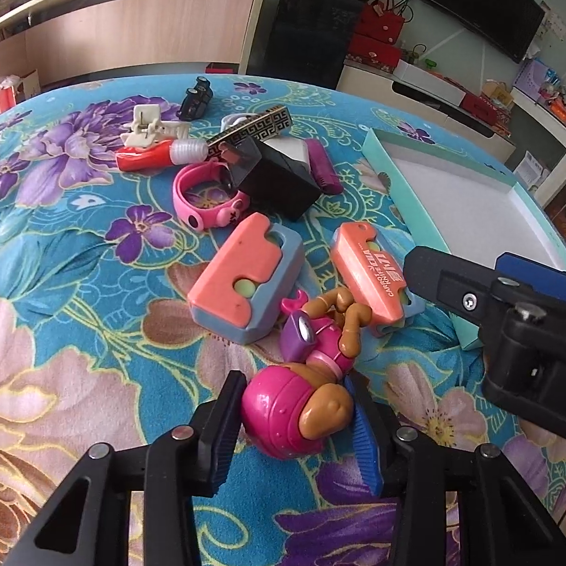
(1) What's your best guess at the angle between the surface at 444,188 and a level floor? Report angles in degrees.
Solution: 2
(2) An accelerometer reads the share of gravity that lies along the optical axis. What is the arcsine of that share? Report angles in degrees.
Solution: 53
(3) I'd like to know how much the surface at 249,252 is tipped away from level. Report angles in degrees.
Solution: 2
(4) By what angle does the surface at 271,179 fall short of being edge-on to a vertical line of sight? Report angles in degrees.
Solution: 4
